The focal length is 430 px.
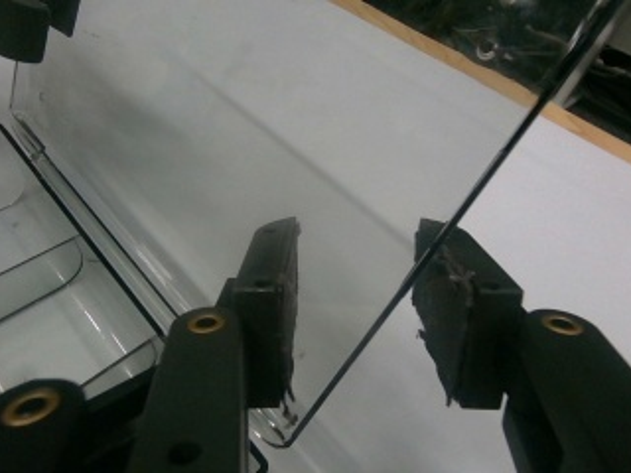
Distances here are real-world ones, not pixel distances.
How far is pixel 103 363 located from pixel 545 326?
0.16m

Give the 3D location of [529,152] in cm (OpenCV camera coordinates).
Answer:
(14.7, -5.8, 29.4)

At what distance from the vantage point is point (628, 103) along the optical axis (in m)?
1.59

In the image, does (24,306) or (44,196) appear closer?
(24,306)

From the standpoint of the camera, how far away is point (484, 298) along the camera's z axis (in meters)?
0.07

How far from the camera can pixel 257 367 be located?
0.265 feet

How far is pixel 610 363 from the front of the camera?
0.209 ft

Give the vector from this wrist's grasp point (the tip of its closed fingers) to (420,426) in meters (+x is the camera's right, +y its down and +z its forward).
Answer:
(0.033, 0.067, 0.057)

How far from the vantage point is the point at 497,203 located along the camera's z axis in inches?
10.14

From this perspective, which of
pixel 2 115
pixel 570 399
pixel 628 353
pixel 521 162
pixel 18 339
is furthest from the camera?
pixel 521 162

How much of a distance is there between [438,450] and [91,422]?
0.463ft

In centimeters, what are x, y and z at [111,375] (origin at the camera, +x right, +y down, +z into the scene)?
(-7.9, 5.4, 16.3)

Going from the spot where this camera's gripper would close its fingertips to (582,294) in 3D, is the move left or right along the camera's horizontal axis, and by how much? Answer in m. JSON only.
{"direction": "right", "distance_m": 0.131}

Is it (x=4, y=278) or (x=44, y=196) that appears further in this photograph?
(x=44, y=196)

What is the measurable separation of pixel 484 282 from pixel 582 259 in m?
0.20

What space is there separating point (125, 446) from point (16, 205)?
0.637ft

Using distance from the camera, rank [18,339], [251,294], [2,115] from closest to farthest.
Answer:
[251,294] < [18,339] < [2,115]

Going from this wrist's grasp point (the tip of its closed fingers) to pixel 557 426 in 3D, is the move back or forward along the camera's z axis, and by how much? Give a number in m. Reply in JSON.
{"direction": "back", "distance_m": 0.054}

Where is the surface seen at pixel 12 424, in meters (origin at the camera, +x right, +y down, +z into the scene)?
(-0.039, 0.024, 0.054)

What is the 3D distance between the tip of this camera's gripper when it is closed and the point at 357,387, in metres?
0.08

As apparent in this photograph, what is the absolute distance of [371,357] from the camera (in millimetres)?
185

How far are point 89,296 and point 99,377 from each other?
38mm

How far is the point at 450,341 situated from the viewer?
84 millimetres

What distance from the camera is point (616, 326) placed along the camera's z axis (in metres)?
0.21

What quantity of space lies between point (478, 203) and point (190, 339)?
0.22 metres

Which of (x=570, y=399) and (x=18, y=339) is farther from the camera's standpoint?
(x=18, y=339)

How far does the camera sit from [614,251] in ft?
0.80
